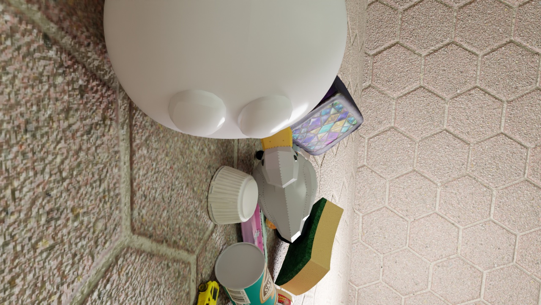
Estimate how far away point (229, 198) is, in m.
0.717
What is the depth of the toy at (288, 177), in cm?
80.8
